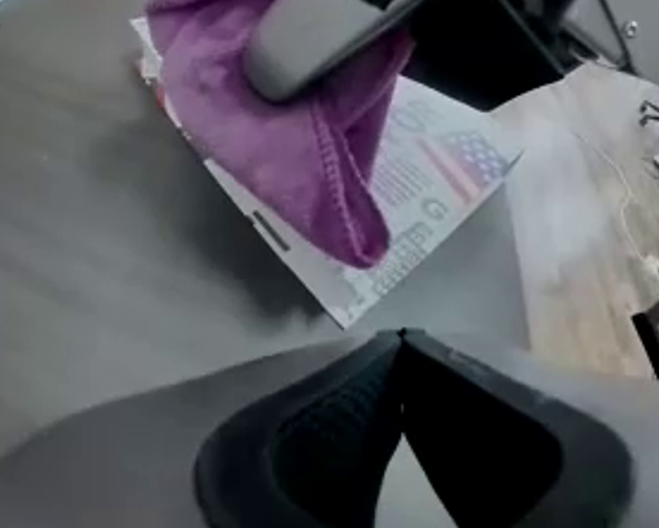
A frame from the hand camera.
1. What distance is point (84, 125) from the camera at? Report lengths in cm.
20.3 centimetres
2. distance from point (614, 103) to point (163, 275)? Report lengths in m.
3.350 metres
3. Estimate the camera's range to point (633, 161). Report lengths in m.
1.754 metres
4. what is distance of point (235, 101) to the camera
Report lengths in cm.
12.6 centimetres
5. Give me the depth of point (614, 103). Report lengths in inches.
85.3 inches
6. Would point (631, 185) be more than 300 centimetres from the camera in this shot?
No
